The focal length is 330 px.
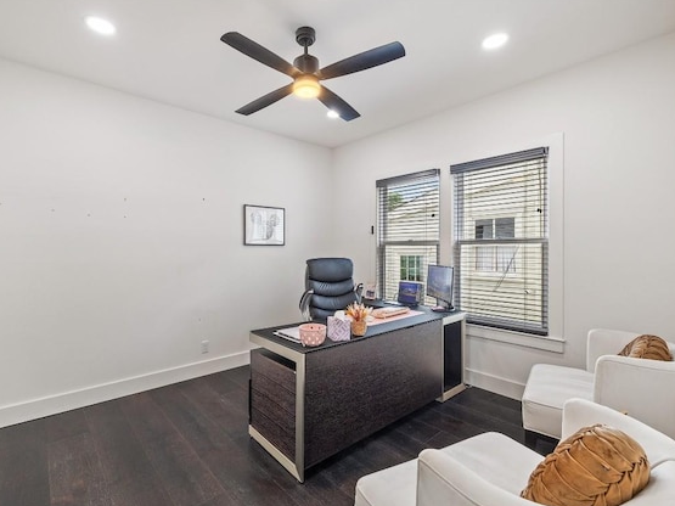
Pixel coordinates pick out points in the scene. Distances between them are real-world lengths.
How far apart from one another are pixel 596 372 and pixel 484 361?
140 centimetres

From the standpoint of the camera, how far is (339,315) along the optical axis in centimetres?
223

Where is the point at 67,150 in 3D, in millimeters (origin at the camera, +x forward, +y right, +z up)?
(2594, -2257, 857)

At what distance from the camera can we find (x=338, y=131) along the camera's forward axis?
405 cm

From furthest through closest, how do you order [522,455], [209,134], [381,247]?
[381,247], [209,134], [522,455]

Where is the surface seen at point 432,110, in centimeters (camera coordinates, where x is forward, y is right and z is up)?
(348, 97, 149)

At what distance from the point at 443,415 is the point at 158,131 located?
142 inches

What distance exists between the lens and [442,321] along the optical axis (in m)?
2.84

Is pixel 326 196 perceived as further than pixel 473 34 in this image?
Yes

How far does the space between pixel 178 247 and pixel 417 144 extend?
2.81m

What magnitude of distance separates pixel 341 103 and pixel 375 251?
2.11 m

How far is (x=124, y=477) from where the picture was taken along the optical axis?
1.83 metres

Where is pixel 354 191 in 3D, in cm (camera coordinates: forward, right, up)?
(444, 21, 83)

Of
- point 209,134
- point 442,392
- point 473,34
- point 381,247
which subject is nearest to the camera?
point 473,34

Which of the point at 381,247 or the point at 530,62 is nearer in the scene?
the point at 530,62

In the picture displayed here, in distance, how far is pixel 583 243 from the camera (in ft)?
8.78

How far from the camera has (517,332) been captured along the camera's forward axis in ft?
9.81

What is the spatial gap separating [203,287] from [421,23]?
297 centimetres

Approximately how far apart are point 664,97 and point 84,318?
15.3 feet

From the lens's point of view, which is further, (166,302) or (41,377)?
(166,302)

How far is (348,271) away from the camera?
11.7 feet

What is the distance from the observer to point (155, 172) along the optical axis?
3075mm

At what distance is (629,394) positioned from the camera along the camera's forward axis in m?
1.75
